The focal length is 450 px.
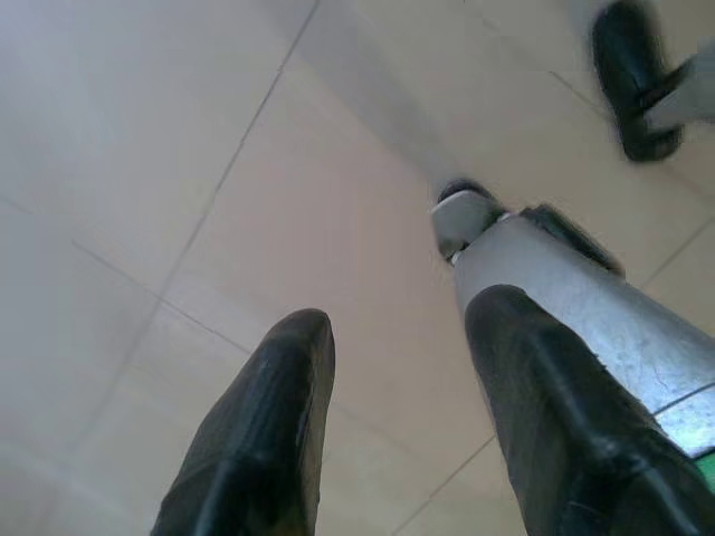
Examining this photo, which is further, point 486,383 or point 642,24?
point 642,24

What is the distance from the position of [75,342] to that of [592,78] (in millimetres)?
955

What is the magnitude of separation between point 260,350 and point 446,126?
1.923ft

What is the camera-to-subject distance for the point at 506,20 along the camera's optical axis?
55.3cm

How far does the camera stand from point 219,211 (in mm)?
685

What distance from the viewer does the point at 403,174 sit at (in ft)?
2.08

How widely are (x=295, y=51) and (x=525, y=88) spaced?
307 mm

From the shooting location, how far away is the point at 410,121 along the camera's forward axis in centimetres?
60.3

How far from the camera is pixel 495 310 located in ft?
0.29

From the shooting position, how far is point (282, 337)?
0.249ft

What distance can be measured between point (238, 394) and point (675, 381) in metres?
0.10

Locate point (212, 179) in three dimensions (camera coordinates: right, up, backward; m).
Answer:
(-0.215, 0.141, -0.665)

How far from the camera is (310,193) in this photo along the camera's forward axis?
654 mm

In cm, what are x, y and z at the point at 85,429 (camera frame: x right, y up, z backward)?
(-55.9, -32.0, -91.2)

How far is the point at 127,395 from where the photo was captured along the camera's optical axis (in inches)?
34.18

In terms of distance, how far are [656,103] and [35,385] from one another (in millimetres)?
1143

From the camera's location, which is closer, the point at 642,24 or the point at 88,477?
the point at 642,24

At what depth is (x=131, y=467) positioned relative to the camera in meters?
0.95

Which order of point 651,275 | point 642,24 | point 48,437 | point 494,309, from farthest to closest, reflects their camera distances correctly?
point 48,437 > point 651,275 > point 642,24 > point 494,309

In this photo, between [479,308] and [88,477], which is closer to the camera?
[479,308]

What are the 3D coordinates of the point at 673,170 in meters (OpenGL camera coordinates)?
(0.432, 0.142, -0.603)

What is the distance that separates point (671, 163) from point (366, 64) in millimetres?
435

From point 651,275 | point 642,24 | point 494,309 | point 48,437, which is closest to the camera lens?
point 494,309
